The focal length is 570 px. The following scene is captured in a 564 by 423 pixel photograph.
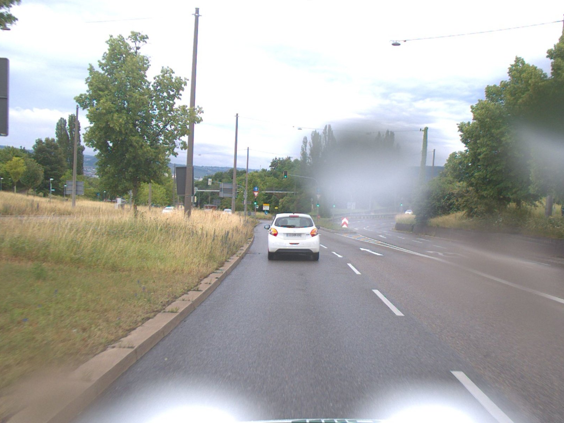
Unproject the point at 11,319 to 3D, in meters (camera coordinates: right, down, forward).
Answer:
(-3.10, 1.17, 6.68)

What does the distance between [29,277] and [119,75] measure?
15570 millimetres

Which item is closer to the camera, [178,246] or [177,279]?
[177,279]

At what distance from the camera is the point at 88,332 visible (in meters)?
6.30

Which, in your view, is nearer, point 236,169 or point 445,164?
point 445,164

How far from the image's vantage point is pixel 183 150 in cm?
2618

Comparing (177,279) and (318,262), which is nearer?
(177,279)

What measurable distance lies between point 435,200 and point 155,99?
35.5m

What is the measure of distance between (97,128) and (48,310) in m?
17.4

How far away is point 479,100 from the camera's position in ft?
120

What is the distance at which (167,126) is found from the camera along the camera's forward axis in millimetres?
25839

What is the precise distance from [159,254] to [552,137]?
19.9m

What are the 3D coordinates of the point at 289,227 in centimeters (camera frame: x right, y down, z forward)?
(23, 46, 1753)

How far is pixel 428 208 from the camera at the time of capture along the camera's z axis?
53.9 meters

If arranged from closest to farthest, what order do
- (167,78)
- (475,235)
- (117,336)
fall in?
(117,336), (167,78), (475,235)

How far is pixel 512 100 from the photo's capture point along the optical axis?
33.4m

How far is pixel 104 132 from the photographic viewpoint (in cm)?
2349

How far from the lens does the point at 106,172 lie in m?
24.6

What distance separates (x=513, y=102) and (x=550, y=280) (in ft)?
69.8

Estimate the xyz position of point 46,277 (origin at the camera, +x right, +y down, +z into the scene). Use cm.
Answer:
(-404, 108, 997)

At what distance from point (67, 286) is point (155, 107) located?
16553 mm

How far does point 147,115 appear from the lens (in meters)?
24.4

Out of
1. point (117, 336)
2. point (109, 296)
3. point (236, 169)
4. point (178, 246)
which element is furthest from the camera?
point (236, 169)
